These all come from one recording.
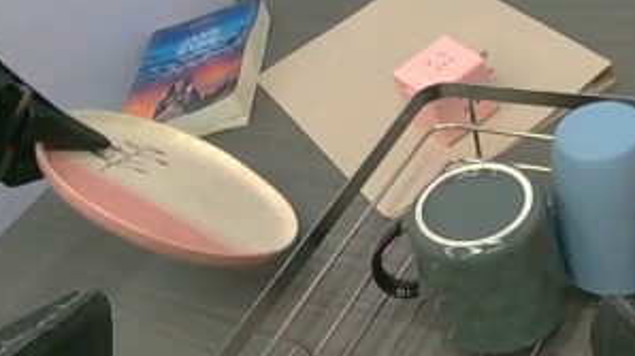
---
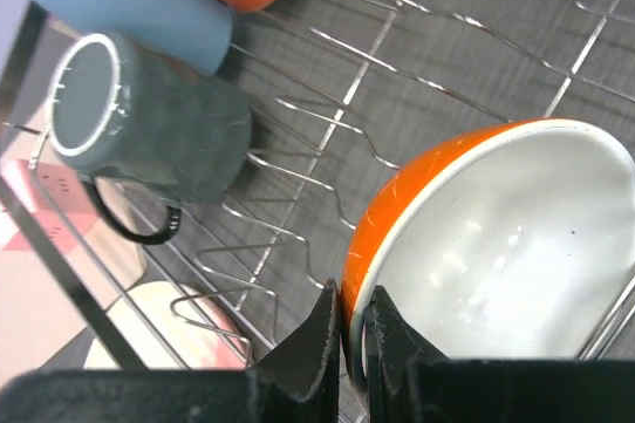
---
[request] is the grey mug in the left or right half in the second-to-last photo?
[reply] Right
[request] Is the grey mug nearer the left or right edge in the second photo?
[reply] Left
